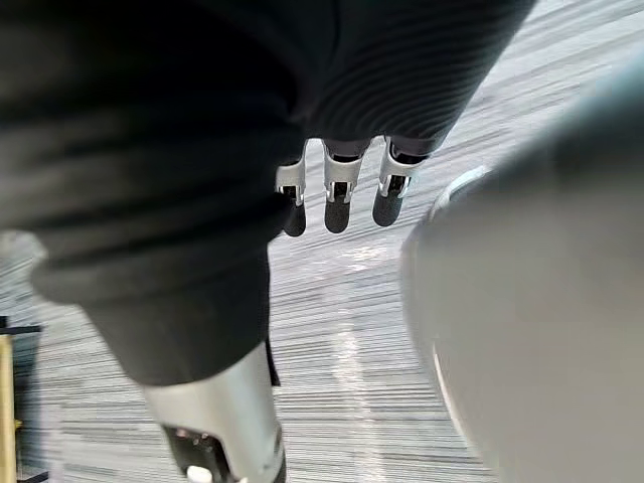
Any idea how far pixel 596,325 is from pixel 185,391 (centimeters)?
14.7 centimeters.
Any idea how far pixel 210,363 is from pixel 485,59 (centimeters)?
9.6 centimeters.
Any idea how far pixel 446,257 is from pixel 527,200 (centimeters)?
4.8 centimeters.
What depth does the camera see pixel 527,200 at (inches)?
5.2 inches.
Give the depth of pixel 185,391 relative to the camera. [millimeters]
62 millimeters.
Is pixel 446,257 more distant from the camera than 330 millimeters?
No.
